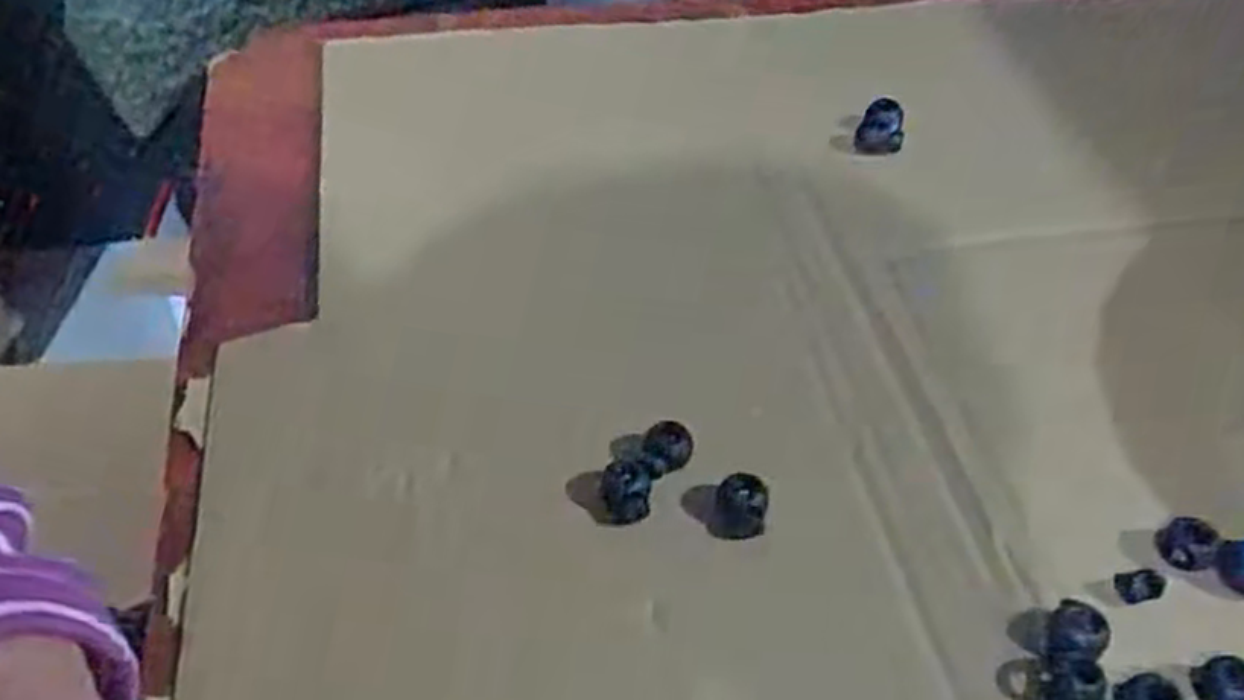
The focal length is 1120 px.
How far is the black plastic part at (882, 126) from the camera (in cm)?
49.2
